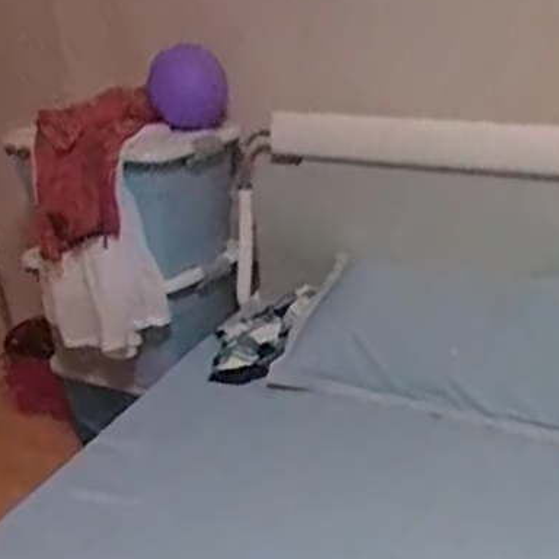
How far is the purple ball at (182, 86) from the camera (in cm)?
174.4
